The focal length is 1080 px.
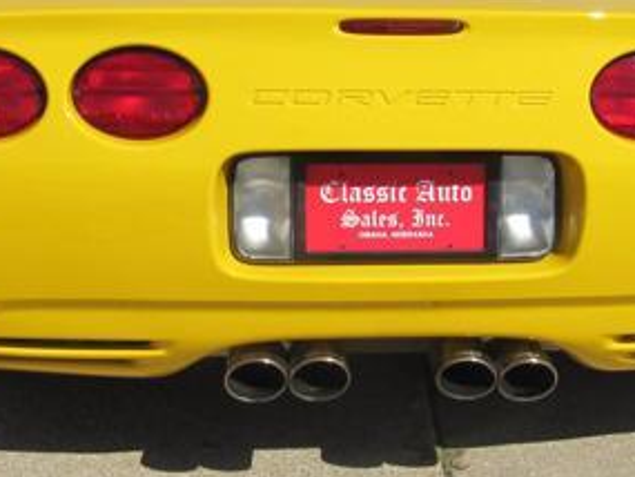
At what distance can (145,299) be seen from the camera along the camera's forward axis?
6.75ft

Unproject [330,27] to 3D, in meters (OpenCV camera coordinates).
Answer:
(0.02, -0.39, 1.96)

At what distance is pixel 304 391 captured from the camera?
2160 millimetres

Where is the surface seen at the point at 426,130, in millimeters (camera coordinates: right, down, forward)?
(198, -196, 1944)

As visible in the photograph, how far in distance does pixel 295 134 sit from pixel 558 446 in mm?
1120

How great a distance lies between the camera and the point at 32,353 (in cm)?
215

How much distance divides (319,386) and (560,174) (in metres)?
0.63

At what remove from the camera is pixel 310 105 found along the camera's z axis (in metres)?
1.94

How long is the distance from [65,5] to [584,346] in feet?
3.96

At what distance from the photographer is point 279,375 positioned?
2151mm

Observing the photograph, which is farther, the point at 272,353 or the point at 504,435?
the point at 504,435

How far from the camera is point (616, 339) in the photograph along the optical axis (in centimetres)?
213

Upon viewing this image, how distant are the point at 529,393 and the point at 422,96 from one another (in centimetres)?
67

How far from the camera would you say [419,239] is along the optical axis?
2.04 meters

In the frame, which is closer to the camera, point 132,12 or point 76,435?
point 132,12

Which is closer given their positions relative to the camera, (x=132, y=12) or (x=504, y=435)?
(x=132, y=12)

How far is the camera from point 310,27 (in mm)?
1964

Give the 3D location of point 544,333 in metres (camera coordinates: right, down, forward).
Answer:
(0.45, 0.19, 2.11)

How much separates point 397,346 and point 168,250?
0.50m

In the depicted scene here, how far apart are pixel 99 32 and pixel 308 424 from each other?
1.15m

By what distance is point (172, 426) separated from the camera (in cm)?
267
